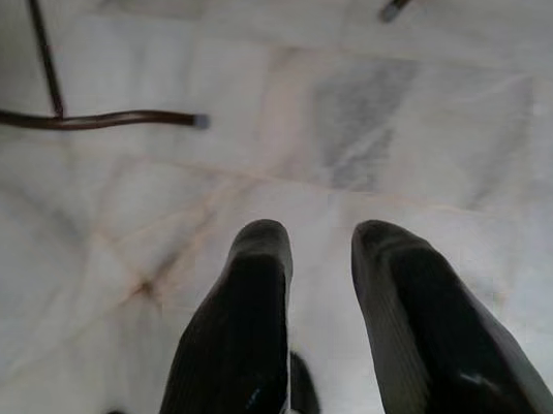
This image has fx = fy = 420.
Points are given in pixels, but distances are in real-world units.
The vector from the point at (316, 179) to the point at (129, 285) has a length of 36.9 cm.
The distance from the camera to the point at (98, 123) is 67.1 cm.
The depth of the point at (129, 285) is 70.5 cm.
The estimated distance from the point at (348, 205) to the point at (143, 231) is 36.1 cm.
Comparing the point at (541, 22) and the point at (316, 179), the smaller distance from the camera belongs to the point at (316, 179).
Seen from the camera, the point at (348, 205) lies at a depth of 68.0 cm.
